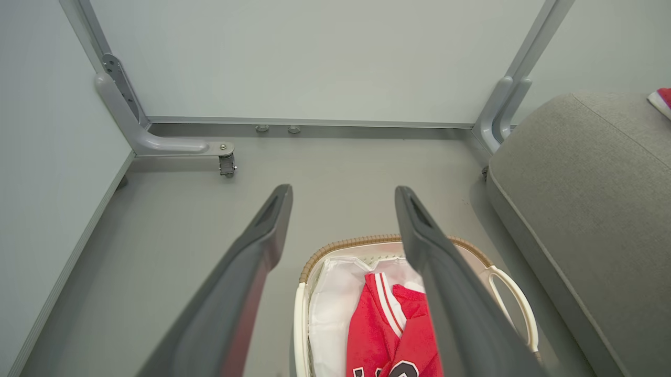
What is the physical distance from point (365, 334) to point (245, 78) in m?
0.58

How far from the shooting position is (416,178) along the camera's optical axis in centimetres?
71.1

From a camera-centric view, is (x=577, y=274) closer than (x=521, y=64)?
Yes

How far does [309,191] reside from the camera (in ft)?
2.10

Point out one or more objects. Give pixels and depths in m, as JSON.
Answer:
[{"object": "basket", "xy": [345, 245], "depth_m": 0.383}]

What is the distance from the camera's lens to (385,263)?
42.8 cm

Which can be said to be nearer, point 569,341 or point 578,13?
point 569,341

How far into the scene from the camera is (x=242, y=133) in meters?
0.77

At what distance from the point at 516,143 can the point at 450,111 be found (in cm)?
26.9

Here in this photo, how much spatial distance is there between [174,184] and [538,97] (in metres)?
1.05

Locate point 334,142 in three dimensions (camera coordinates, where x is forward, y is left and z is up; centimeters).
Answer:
(78.0, 0.4, 11.2)

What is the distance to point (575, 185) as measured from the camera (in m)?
0.40

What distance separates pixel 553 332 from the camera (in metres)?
0.47

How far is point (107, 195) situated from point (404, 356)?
0.58 metres

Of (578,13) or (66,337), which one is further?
(578,13)

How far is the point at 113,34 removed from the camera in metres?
0.50

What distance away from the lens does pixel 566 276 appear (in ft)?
1.37

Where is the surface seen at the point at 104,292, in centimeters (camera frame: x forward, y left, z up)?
(43.4, 41.5, -20.4)
